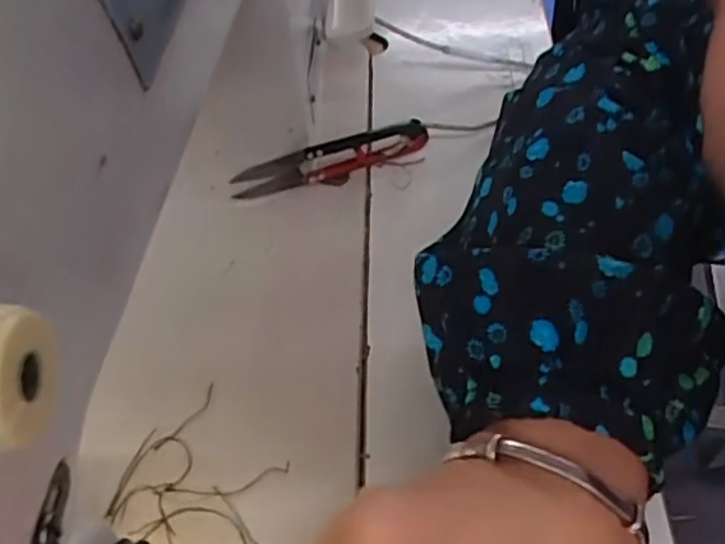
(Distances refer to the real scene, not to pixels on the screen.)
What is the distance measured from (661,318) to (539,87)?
12.8 cm

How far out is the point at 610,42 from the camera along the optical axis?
0.314 m

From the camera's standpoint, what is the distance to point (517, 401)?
223 mm

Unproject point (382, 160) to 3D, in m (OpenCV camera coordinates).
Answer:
(0.010, -0.060, 0.386)

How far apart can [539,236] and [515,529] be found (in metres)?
0.109

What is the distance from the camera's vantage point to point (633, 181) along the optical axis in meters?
0.271

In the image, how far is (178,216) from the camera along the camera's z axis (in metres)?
0.352

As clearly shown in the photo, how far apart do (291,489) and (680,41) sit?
0.776 ft

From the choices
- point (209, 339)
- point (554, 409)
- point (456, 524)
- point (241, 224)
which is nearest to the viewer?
point (456, 524)

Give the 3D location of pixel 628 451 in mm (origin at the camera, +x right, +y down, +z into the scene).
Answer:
(78, 53, 216)

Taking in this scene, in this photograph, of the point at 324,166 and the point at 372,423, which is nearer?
the point at 372,423

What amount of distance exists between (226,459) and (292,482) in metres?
0.029

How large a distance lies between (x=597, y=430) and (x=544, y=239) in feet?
0.248

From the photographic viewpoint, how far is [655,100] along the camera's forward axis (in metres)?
0.293

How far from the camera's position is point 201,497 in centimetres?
27.7

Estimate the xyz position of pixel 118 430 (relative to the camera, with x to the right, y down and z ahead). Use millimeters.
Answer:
(-102, 66, 295)

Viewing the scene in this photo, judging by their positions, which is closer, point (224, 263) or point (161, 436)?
point (161, 436)

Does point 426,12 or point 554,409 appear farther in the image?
point 426,12

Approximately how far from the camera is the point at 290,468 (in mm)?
284

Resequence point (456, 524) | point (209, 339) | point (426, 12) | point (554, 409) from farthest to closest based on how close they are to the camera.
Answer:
point (426, 12), point (209, 339), point (554, 409), point (456, 524)

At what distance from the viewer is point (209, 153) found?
0.345 metres

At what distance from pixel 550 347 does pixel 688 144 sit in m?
0.122

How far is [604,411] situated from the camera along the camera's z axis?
0.218 metres
